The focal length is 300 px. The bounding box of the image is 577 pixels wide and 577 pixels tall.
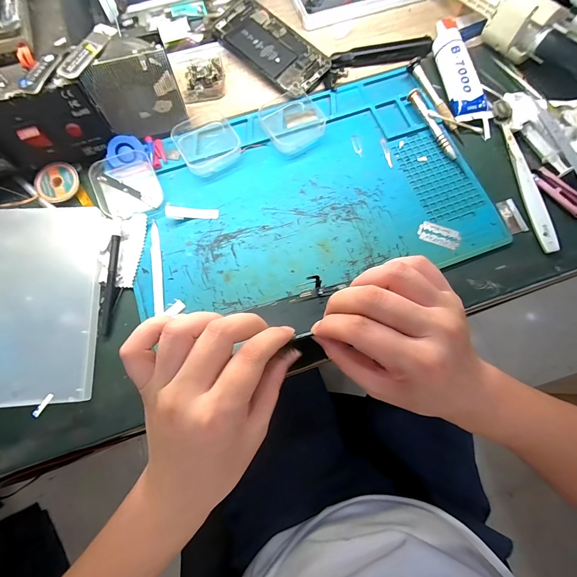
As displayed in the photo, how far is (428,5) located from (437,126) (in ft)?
0.689

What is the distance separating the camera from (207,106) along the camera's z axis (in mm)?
379

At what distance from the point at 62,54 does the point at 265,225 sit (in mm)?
223

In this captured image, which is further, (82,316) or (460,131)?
(460,131)

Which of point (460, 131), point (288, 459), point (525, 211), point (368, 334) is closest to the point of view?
point (368, 334)

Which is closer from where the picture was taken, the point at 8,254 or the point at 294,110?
the point at 8,254

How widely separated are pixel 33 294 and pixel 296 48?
0.395m

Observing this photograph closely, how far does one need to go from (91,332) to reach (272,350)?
192mm

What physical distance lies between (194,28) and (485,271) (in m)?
0.462

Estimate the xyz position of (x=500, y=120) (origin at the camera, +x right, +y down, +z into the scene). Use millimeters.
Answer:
(239, -189, 350)

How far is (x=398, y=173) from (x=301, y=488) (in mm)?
444

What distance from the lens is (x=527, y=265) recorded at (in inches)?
11.94

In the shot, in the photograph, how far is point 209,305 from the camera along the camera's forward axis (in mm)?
297

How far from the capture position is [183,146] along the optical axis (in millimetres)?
347

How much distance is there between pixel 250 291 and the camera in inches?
11.87

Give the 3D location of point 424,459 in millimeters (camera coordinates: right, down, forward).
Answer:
(199, 252, 430)

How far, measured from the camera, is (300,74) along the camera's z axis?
377 millimetres

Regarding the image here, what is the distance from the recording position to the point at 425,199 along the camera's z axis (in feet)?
1.076

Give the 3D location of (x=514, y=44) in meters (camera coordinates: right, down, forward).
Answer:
(0.268, -0.286, 0.371)

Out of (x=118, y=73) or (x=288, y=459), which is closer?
(x=118, y=73)

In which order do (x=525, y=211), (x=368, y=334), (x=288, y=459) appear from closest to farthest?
(x=368, y=334), (x=525, y=211), (x=288, y=459)

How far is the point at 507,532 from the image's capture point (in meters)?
0.834

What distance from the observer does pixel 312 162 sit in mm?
343
